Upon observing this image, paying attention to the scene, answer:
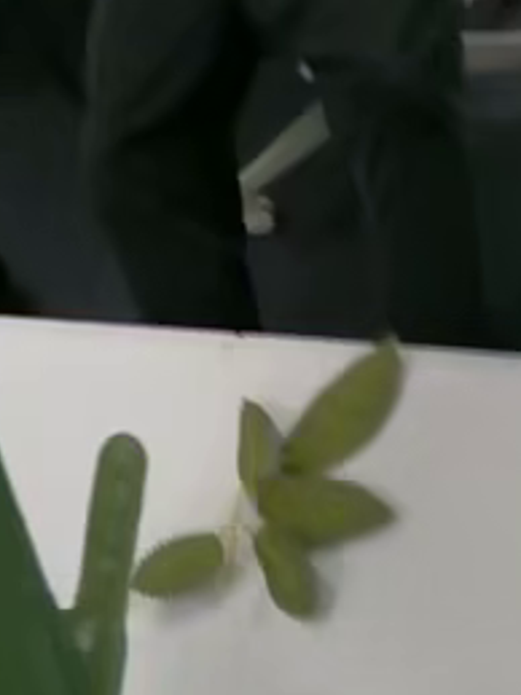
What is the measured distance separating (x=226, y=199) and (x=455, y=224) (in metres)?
0.32

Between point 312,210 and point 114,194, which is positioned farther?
point 312,210

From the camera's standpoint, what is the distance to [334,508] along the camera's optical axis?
0.45 meters

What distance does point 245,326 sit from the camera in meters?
1.42

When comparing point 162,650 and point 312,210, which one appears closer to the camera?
point 162,650

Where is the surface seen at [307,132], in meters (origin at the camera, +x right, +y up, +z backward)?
(0.080, 0.358, -1.786)

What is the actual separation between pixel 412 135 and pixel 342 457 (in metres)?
0.79

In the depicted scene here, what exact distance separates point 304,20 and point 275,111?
0.78m

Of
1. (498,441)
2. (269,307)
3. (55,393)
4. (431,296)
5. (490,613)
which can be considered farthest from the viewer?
(269,307)

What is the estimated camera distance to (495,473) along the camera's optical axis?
0.43 metres

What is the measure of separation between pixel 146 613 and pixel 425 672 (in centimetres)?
13.9

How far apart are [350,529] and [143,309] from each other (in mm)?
983

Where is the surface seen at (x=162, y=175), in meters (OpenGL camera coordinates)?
(-0.120, 0.212, -1.324)

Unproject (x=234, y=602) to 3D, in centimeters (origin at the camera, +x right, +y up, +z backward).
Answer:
(-1.1, -11.0, -45.0)

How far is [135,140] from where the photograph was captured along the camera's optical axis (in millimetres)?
1312

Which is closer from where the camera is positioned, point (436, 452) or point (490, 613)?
point (490, 613)

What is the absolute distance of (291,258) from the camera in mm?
1749

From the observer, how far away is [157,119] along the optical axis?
4.300 ft

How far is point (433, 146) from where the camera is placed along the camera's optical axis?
1200 mm

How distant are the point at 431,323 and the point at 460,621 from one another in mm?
871

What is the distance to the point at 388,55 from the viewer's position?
117.2cm

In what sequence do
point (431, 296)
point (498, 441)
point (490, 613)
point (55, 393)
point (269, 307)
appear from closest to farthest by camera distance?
point (490, 613), point (498, 441), point (55, 393), point (431, 296), point (269, 307)

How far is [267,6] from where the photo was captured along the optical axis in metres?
1.26
